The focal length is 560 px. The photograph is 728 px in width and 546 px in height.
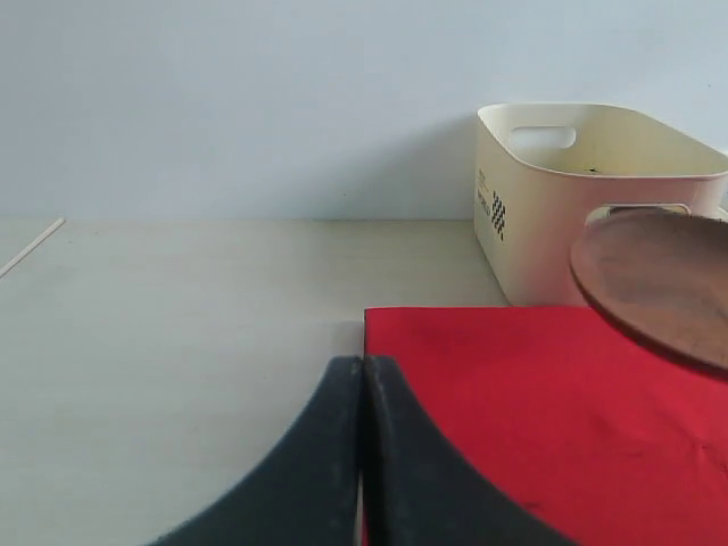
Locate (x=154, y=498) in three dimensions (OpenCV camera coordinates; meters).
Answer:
(-0.121, 0.146, 0.329)

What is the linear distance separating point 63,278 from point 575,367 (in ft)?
1.569

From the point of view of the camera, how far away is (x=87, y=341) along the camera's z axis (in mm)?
465

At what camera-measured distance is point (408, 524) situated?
0.062 metres

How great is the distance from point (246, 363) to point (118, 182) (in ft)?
1.117

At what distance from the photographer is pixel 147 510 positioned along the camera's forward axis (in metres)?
0.322

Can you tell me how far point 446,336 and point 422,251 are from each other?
178mm

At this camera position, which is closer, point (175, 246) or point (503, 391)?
point (503, 391)

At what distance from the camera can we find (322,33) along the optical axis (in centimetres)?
57.6

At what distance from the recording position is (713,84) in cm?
60.4

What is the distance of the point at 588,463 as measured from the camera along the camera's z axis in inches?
12.98

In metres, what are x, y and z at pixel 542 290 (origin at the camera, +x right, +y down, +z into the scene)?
(0.150, 0.036, 0.467)

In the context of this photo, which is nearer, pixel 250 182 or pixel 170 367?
pixel 170 367

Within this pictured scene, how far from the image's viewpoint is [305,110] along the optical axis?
617mm

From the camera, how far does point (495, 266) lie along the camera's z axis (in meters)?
0.538

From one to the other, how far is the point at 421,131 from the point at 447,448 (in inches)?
22.49

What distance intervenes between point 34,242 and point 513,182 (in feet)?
1.698

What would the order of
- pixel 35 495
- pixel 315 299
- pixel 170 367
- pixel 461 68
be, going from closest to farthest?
1. pixel 35 495
2. pixel 170 367
3. pixel 315 299
4. pixel 461 68

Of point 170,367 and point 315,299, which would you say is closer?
point 170,367

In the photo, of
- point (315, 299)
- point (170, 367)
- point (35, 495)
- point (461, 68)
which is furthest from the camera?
point (461, 68)

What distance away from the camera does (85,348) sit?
0.458 m

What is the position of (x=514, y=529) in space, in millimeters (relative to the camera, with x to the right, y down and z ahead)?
(16, 30, 61)

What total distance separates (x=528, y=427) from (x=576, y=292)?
0.477 feet
